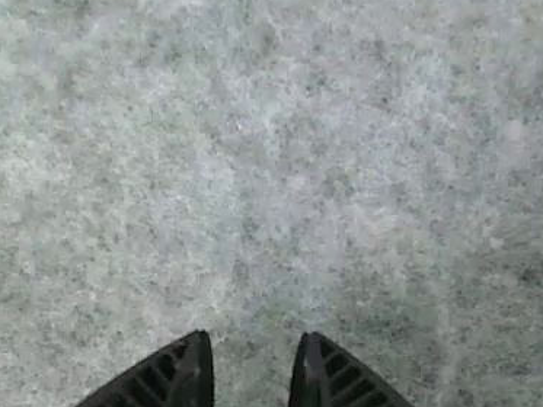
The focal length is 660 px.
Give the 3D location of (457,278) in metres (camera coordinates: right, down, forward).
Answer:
(0.039, 0.016, 0.139)

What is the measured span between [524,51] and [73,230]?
10.3 centimetres

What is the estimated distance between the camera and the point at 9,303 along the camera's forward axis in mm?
137

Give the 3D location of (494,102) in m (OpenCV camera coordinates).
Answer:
(0.047, -0.021, 0.144)

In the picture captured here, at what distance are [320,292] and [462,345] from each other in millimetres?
31

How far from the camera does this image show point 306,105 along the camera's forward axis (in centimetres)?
14.4

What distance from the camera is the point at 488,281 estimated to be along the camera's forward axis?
139 mm

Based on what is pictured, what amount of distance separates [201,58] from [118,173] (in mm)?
31

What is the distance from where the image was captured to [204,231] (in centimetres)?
14.0

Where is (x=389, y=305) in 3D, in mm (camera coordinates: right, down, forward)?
(25, 21, 138)

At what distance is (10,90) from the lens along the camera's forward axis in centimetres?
14.4

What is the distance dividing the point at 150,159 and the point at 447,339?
2.88 inches

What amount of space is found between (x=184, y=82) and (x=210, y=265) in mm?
40

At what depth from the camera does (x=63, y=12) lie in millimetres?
147

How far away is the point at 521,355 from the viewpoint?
0.136m

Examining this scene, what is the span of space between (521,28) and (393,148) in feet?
0.124

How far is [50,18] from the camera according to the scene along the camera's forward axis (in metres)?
0.147

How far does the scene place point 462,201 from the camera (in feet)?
0.463
